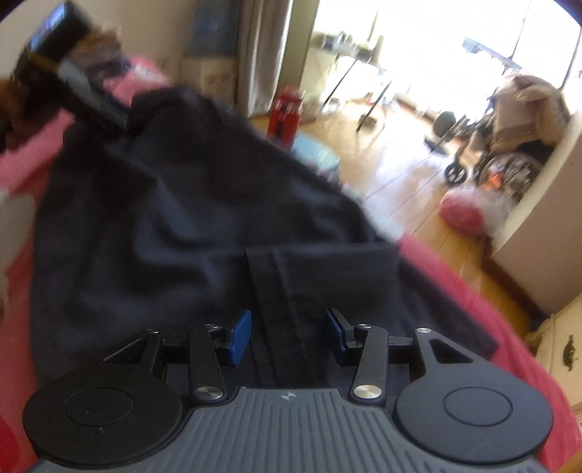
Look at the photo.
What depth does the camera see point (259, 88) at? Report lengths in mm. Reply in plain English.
From where the picture was taken, point (259, 88) is about 1315mm away.
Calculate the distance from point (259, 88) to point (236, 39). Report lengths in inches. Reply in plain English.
distance from point (259, 88) to point (236, 39) is roughly 12.9in
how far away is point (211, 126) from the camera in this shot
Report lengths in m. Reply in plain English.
The depth of point (211, 126) is 0.240m.
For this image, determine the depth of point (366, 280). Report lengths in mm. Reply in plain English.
The z-distance from the camera to point (366, 280) is 176mm.
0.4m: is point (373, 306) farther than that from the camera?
Nope.
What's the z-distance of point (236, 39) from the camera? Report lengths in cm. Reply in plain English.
The depth of point (236, 39) is 111.5cm.
